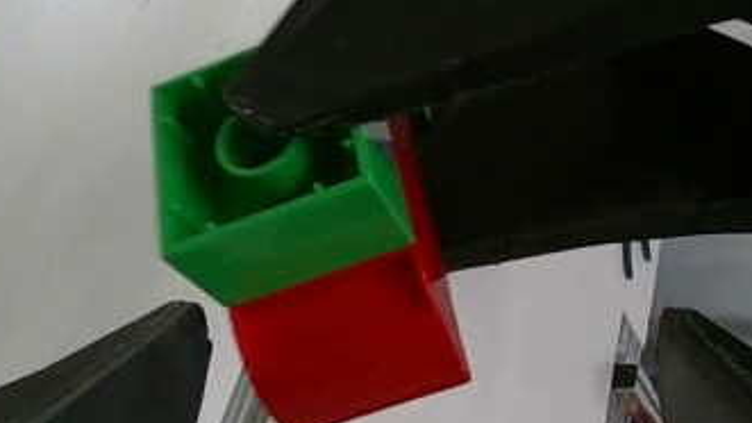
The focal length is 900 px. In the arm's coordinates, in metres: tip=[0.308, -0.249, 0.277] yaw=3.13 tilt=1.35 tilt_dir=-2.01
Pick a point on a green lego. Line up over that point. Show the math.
Green lego: at (262, 214)
Spot straight below the gripper: (427, 325)
Error right in the picture ~ -0.039 m
Error up in the picture ~ 0.012 m
Picture right, in the arm's axes = (cos(yaw), sin(yaw)) = (cos(3.13), sin(3.13)) = (-1.000, 0.012)
Picture up, in the arm's axes = (-sin(yaw), cos(yaw)) = (-0.012, -1.000)
Move = error right * picture right + error up * picture up = -0.039 * (-1.000, 0.012) + 0.012 * (-0.012, -1.000) = (0.039, -0.012) m
Target = tip + move = (0.308, -0.249) + (0.039, -0.012) = (0.347, -0.261) m
Length of the move = sqrt(0.039**2 + (-0.012)**2) = 0.041 m
Already lined up (within 0.02 m)? 0.041 >= 0.02, so no
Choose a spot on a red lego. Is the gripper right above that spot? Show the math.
Red lego: at (353, 342)
Spot straight below the gripper: (427, 325)
Error right in the picture ~ -0.018 m
Error up in the picture ~ -0.004 m
Picture right, in the arm's axes = (cos(yaw), sin(yaw)) = (cos(3.13), sin(3.13)) = (-1.000, 0.012)
Picture up, in the arm's axes = (-sin(yaw), cos(yaw)) = (-0.012, -1.000)
Move = error right * picture right + error up * picture up = -0.018 * (-1.000, 0.012) + (-0.004) * (-0.012, -1.000) = (0.018, 0.004) m
Target = tip + move = (0.308, -0.249) + (0.018, 0.004) = (0.326, -0.245) m
Length of the move = sqrt(0.018**2 + 0.004**2) = 0.018 m
Lined up (within 0.02 m)? 0.018 < 0.02, so yes
